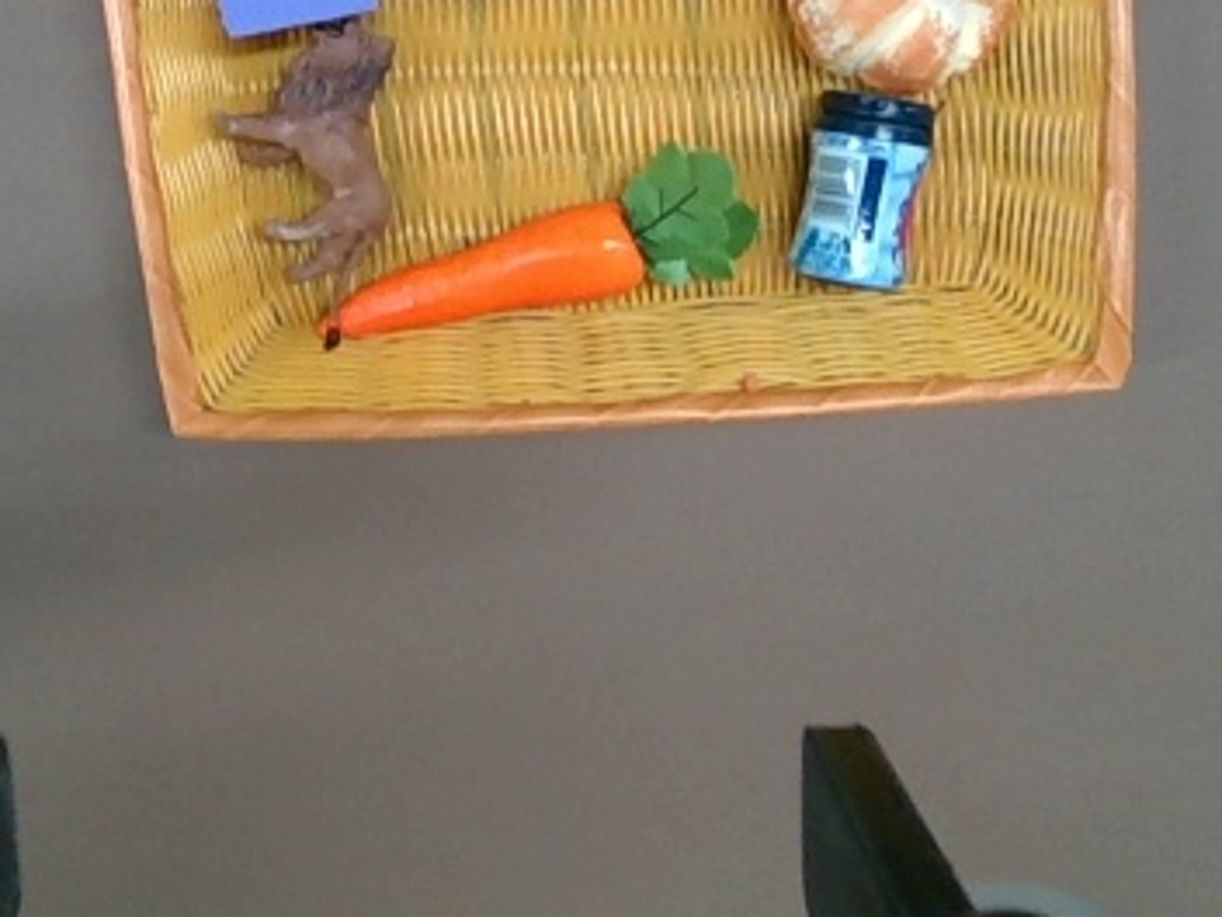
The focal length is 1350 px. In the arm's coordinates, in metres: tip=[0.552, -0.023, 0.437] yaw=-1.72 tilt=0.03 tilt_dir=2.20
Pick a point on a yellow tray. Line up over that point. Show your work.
Yellow tray: at (598, 397)
Spot straight below the gripper: (486, 274)
Gap right in the picture ≈ 0.044 m
Gap up in the picture ≈ -0.046 m
Picture right, in the arm's axes = (cos(yaw), sin(yaw)) = (cos(-1.72), sin(-1.72)) = (-0.149, -0.989)
Picture up, in the arm's axes = (-sin(yaw), cos(yaw)) = (0.989, -0.149)
Move = gap right * picture right + gap up * picture up = 0.044 * (-0.149, -0.989) + (-0.046) * (0.989, -0.149) = (-0.052, -0.037) m
Target = tip + move = (0.552, -0.023) + (-0.052, -0.037) = (0.500, -0.060) m
Length of the move = sqrt((-0.052)^2 + (-0.037)^2) = 0.064 m
Lined up already (within 0.02 m)? 0.064 >= 0.02, so no
